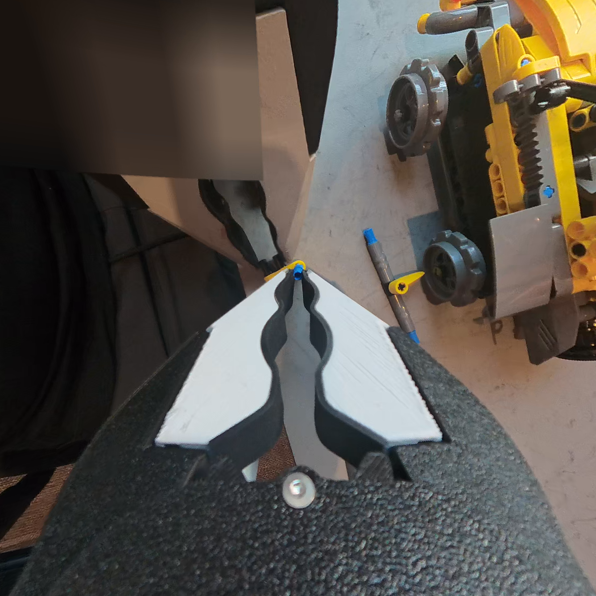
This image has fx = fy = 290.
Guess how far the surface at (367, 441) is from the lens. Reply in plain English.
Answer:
The camera is separated from the surface at (367, 441) by 64 mm.
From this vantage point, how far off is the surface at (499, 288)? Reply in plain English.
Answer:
The distance from the camera to the surface at (499, 288) is 114 mm.
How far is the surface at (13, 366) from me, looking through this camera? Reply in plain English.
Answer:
In camera coordinates, the surface at (13, 366) has a depth of 194 mm.
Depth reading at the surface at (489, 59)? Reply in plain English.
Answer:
Seen from the camera, the surface at (489, 59) lies at a depth of 123 mm.
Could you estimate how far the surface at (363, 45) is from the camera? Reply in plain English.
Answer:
The distance between the lens and the surface at (363, 45) is 161 mm.
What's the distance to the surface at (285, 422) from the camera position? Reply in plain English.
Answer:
From where the picture was taken, the surface at (285, 422) is about 175 mm away.
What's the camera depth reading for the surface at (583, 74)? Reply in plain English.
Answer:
Looking through the camera, the surface at (583, 74) is about 117 mm away.
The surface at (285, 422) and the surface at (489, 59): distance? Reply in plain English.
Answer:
In the real scene, the surface at (285, 422) and the surface at (489, 59) are separated by 202 mm, point to point.
